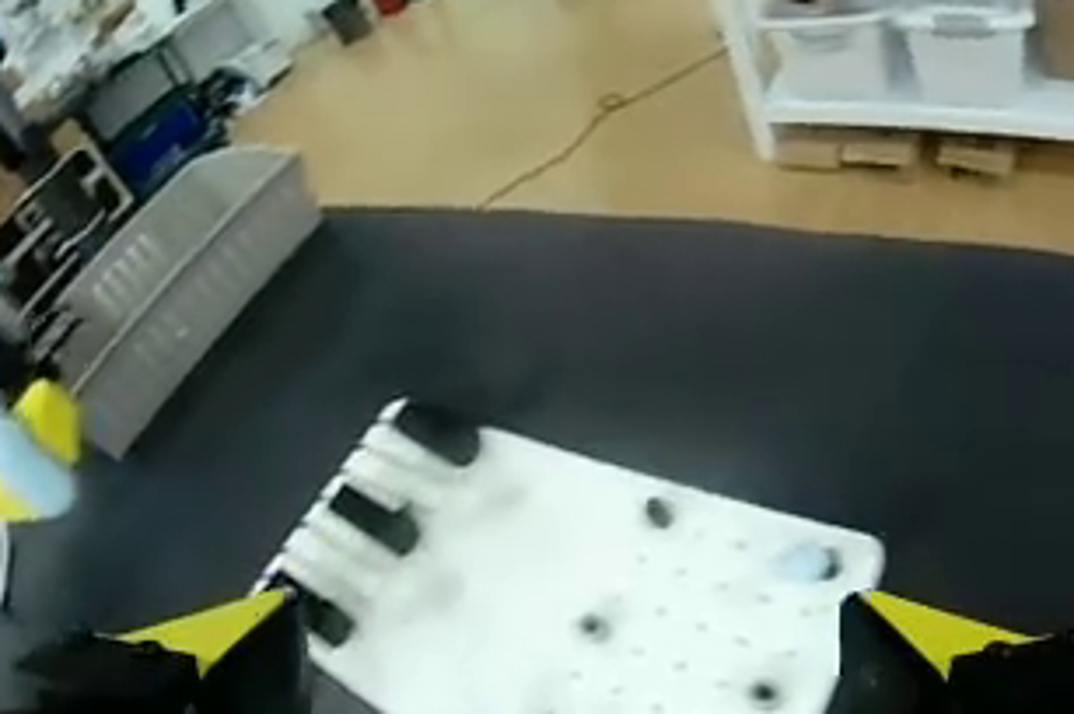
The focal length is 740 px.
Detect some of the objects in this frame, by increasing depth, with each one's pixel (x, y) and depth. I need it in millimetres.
grey plastic crate: [162, 292]; 541 mm
white storage bin: [823, 54]; 1509 mm

